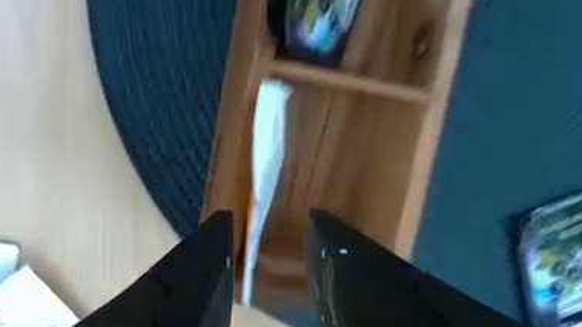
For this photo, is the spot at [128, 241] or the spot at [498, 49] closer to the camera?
spot at [128, 241]
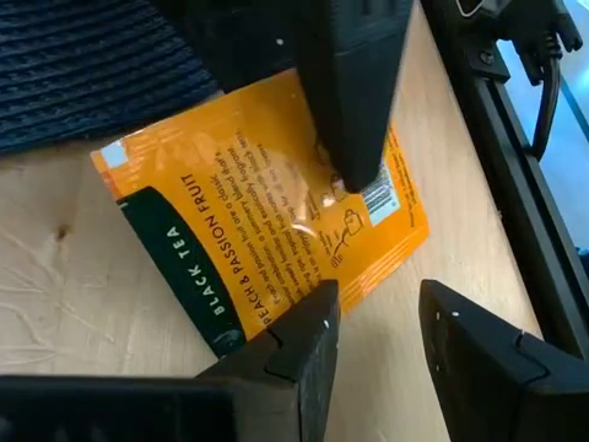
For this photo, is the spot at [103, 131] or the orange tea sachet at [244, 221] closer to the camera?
orange tea sachet at [244, 221]
